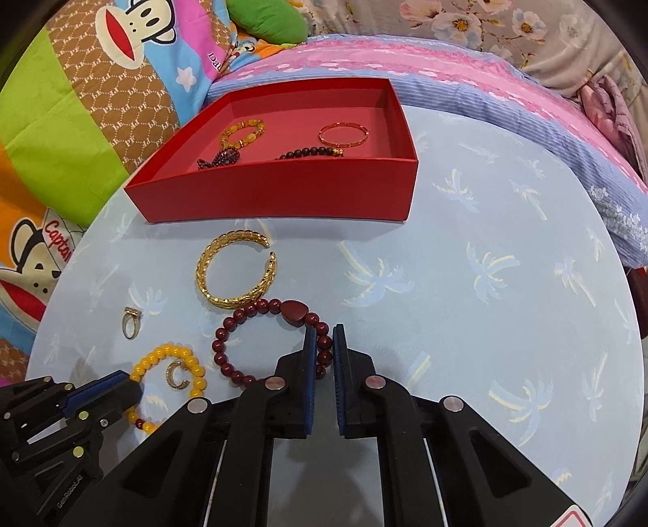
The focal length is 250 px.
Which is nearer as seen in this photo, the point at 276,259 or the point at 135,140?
the point at 276,259

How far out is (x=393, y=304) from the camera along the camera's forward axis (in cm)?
13.9

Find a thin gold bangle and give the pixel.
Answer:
(343,133)

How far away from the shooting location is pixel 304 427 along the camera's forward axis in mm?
65

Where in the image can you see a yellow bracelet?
(243, 131)

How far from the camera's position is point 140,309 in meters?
0.152

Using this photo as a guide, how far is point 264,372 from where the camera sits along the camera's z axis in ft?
0.409

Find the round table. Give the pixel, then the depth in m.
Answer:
(506, 284), 0.135 m

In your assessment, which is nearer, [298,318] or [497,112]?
[298,318]

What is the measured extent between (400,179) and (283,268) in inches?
3.61

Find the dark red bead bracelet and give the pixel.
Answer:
(243,315)

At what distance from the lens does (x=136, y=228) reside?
8.05 inches

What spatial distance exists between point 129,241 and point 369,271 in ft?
0.759

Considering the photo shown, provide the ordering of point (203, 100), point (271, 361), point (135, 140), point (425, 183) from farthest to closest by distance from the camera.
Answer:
point (203, 100) → point (135, 140) → point (425, 183) → point (271, 361)

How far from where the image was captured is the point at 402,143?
17.1 cm

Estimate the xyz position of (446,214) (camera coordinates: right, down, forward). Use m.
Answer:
(0.093, -0.044, 0.172)

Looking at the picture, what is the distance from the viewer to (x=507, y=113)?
26.8 centimetres

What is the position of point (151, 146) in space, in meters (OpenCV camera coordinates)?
(-0.290, -0.210, 0.306)

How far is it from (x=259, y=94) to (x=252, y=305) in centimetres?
32.3

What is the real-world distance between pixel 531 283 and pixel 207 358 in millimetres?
220

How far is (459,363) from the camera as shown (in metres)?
0.115
